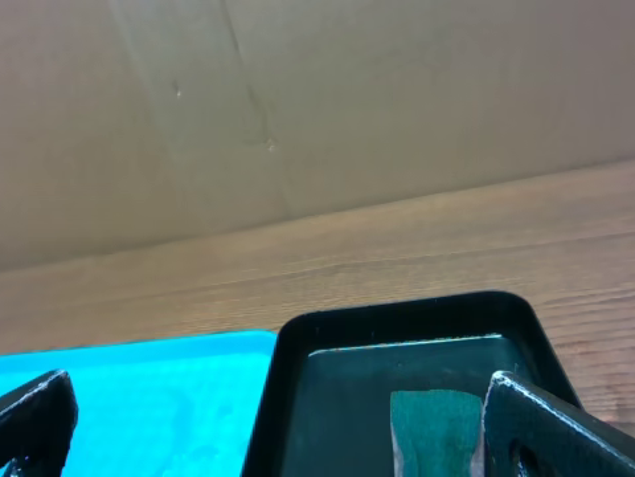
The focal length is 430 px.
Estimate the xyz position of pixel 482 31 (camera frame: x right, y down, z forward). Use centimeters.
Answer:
(18.8, -23.8, 50.9)

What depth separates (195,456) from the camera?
12.14 inches

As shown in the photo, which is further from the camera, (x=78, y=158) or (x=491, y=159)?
(x=78, y=158)

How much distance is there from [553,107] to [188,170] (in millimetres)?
493

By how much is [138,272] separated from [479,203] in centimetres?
48.8

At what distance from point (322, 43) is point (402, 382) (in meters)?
0.41

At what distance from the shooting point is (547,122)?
0.55 m

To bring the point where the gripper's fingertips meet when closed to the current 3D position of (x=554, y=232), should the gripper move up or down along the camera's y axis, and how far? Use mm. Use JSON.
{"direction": "up", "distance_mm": 41}

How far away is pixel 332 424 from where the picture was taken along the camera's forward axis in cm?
30.8

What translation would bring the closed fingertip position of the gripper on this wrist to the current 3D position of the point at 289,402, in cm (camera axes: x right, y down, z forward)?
(-1.3, 9.0, 23.2)

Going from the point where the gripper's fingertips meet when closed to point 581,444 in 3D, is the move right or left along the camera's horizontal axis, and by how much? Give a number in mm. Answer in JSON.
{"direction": "right", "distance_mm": 50}

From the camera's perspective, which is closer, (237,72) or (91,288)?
(237,72)

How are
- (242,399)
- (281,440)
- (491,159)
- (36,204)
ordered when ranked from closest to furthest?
(281,440), (242,399), (491,159), (36,204)

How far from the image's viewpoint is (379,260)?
1.627 ft

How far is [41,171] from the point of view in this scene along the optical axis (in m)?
0.67

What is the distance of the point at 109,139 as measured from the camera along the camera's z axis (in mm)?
626

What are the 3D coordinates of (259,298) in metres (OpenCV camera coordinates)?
(-0.066, 0.068, 0.483)

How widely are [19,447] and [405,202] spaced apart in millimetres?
578

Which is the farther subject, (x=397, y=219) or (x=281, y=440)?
(x=397, y=219)

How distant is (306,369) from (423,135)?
0.36m

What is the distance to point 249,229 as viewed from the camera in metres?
0.67

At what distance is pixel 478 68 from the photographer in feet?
1.74

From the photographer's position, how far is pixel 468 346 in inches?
13.44

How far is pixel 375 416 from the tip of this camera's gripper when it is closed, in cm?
23.5

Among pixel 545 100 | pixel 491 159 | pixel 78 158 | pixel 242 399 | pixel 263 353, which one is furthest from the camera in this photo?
pixel 78 158

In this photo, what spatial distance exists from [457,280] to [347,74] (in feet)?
0.95

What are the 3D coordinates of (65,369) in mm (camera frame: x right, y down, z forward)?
(-276, 143, 445)
